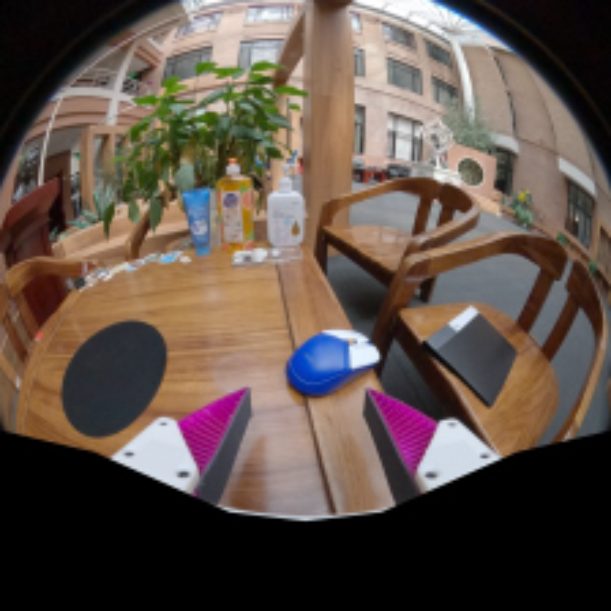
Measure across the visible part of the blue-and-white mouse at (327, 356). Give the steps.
Real size ≈ 5.4 cm
Opposite edges: (316, 337), (342, 382)
Size in pixels = √((342 - 316)² + (382 - 337)²) = 52 px
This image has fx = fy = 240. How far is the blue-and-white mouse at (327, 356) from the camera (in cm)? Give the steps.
Depth = focal length · real size / size in pixels = 240 · 5.4 / 52 = 24.9 cm
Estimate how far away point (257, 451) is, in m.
0.184
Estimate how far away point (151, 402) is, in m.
0.210
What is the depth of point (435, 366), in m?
0.477
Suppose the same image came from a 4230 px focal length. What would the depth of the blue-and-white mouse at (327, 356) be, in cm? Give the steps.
Depth = focal length · real size / size in pixels = 4230 · 5.4 / 52 = 439.3 cm
